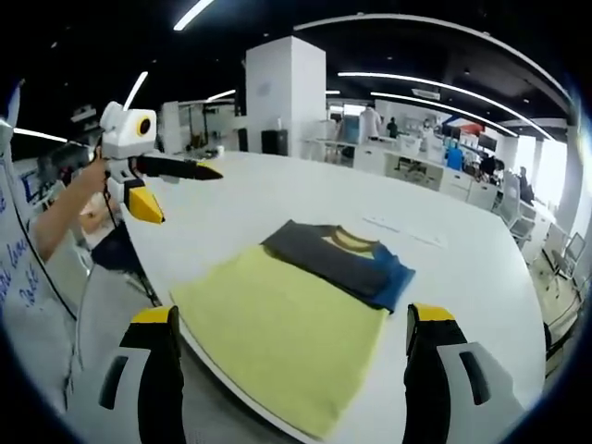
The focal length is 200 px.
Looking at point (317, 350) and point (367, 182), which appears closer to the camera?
point (317, 350)

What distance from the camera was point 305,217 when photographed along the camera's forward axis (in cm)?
61.5

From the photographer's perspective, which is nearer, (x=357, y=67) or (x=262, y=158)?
(x=262, y=158)

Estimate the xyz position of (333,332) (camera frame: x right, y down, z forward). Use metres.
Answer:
(0.066, 0.177, 0.277)

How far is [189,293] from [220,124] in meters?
6.829

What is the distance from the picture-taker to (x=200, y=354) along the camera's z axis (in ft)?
0.760

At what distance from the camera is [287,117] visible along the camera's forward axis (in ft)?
8.925

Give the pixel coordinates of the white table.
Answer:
[472,277]

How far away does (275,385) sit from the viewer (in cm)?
19.9

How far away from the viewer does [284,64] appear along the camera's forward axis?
2.271 metres

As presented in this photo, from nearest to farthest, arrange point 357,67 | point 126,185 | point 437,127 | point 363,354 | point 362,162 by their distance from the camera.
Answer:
point 126,185, point 363,354, point 362,162, point 357,67, point 437,127

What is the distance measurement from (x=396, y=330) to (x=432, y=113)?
684.4 centimetres

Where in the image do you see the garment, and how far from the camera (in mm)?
(268, 314), 310 mm

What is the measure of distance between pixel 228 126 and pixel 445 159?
6.053 meters

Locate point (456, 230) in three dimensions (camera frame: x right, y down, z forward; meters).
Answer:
(0.599, 0.029, 0.533)

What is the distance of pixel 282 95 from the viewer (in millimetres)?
2574

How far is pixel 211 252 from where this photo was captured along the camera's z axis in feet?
1.500

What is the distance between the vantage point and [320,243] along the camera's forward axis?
486 mm

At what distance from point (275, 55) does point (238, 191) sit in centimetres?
289.9
